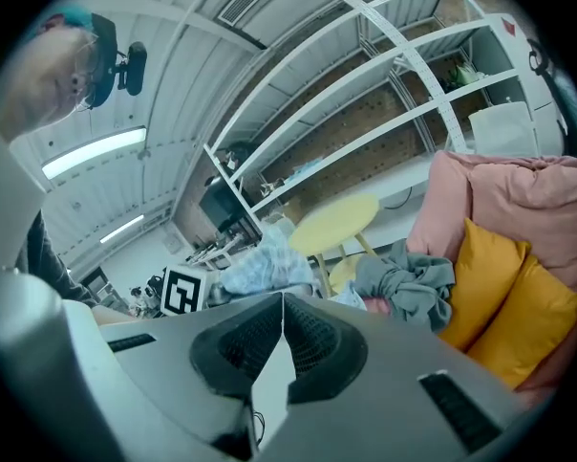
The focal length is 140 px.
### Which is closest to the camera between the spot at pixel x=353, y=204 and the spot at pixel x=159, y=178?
the spot at pixel x=353, y=204

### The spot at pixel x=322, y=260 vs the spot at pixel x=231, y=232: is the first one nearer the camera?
yes

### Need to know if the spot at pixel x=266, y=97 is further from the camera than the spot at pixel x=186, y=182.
no

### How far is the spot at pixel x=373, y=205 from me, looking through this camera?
25.4 inches

